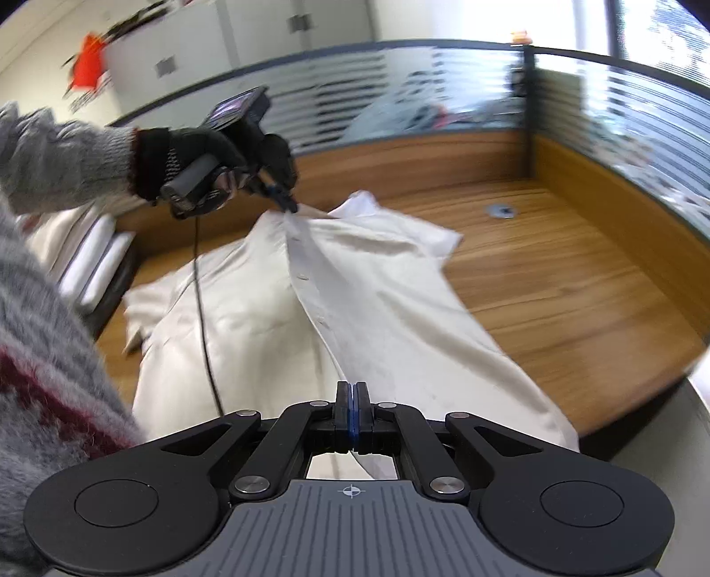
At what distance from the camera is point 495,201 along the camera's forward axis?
0.59 meters

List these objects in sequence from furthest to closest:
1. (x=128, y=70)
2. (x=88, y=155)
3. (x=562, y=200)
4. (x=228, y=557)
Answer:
(x=128, y=70) > (x=562, y=200) > (x=88, y=155) > (x=228, y=557)

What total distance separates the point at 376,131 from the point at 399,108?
0.07 m

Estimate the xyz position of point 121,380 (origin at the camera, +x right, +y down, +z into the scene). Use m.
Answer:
(-0.352, 0.112, 0.415)

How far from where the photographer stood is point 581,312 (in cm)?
35.3

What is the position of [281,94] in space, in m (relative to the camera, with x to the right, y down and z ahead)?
(-0.139, -0.422, 0.557)

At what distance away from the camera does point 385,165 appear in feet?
2.14

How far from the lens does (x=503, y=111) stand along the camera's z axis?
1.887ft

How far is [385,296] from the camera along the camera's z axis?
0.42m

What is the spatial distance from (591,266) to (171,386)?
0.63m

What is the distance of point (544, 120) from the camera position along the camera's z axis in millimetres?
531

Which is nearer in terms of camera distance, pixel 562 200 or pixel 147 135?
pixel 147 135

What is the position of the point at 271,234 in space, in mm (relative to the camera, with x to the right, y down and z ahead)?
(-154, -142, 623)

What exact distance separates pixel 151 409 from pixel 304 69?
0.64 meters

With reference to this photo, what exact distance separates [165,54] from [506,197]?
7.774 feet

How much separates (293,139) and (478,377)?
1.883 ft

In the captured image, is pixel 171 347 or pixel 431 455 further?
pixel 171 347

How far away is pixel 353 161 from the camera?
2.114 ft

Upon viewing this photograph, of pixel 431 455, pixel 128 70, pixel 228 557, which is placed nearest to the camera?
pixel 228 557

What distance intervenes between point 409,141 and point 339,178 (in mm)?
166

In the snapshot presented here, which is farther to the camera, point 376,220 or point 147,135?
point 376,220

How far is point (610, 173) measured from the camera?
1.287ft

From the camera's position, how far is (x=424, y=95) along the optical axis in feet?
1.89
